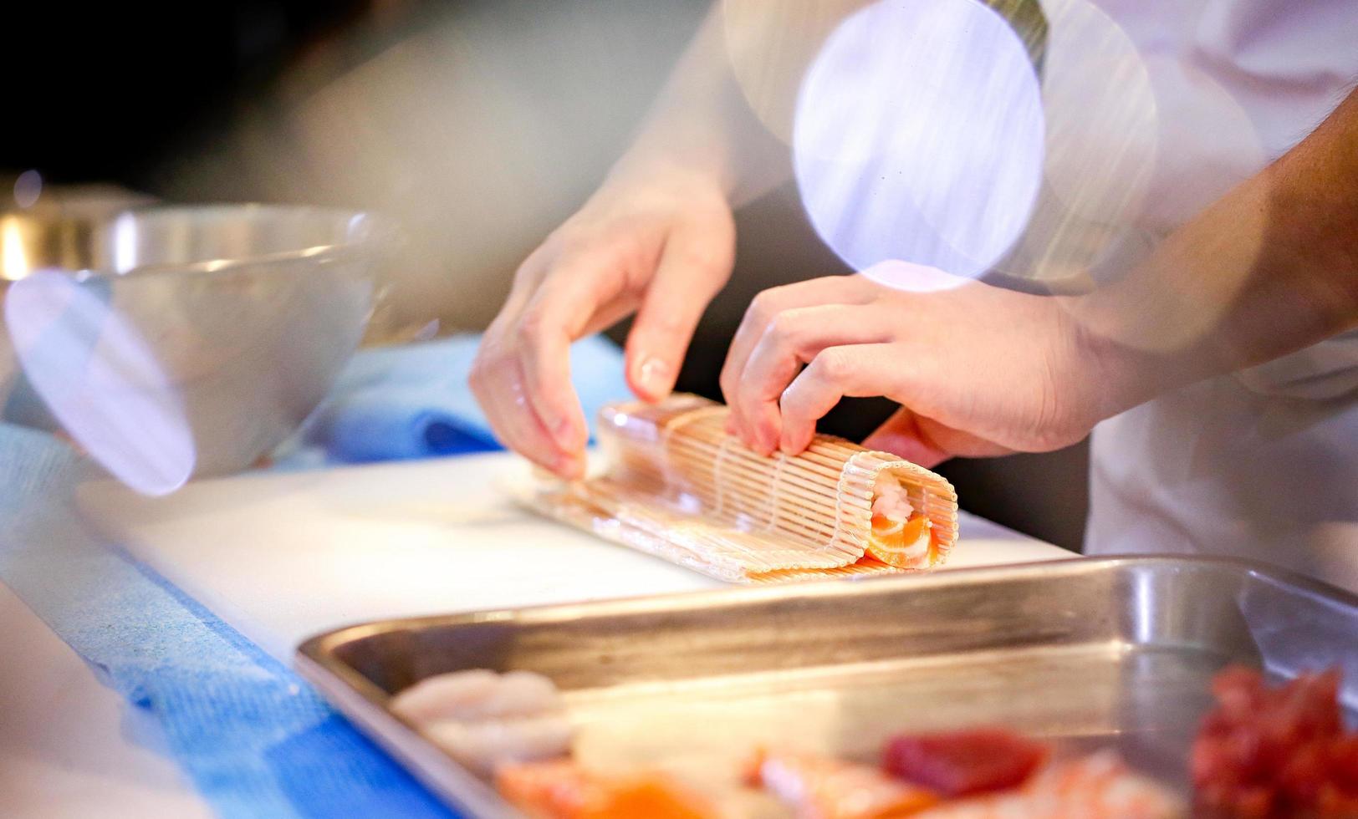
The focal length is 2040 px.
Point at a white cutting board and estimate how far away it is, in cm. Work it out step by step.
Position in the image: (397, 549)
Edge pixels: (84, 515), (1069, 556)
Span in pixels = sqrt((1069 - 84)**2 + (556 - 515)**2) = 986 px
True span ~ 45.0 cm
Depth = focal length * true span / span in pixels = 2040 * 45.0 / 986 = 93.1 cm
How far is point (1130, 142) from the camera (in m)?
0.986
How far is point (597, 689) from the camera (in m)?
0.698
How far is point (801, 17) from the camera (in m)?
1.183
